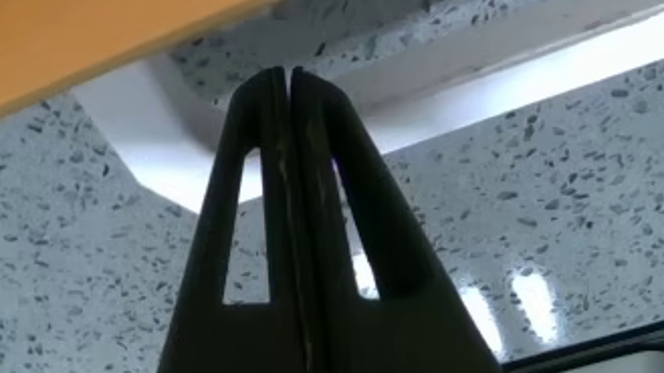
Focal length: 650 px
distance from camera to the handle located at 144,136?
about 13.0 centimeters
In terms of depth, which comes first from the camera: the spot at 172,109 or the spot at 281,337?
the spot at 281,337
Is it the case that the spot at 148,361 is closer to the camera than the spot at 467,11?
no
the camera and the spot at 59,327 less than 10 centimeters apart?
no
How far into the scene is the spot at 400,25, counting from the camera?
about 14.6 centimeters
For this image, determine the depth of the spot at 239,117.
about 10.7 centimeters
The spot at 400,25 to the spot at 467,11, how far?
about 1.5 centimeters
